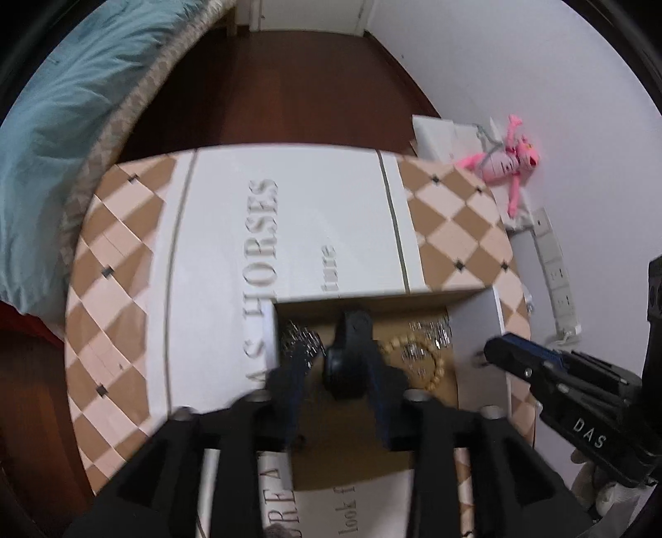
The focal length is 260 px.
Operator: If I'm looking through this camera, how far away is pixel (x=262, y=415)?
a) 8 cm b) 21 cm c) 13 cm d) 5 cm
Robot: a)
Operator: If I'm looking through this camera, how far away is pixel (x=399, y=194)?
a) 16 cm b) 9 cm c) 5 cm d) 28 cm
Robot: d)
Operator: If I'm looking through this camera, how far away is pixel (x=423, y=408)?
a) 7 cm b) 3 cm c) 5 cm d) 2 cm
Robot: a)
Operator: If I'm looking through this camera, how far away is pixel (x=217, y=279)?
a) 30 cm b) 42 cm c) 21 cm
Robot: c)
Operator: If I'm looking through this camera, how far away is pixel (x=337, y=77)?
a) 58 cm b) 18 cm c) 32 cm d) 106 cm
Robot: d)
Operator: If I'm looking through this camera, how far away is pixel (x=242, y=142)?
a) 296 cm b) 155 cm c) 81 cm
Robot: c)
